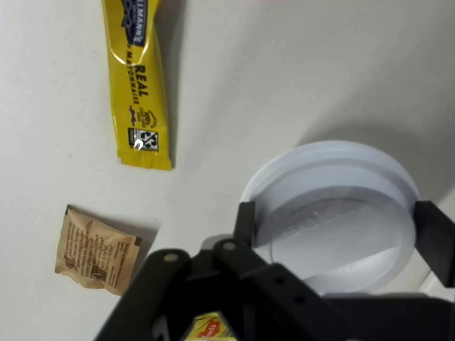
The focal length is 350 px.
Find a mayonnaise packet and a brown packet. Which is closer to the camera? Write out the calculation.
Mayonnaise packet: at (139, 90), depth: about 15.8 cm
Brown packet: at (99, 251), depth: about 21.4 cm
Comparison: 15.8 < 21.4
Closer: mayonnaise packet
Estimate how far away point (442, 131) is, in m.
0.188
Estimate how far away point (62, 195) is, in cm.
19.8
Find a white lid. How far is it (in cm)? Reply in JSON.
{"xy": [345, 237], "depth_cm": 15.8}
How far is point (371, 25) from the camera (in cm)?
15.8
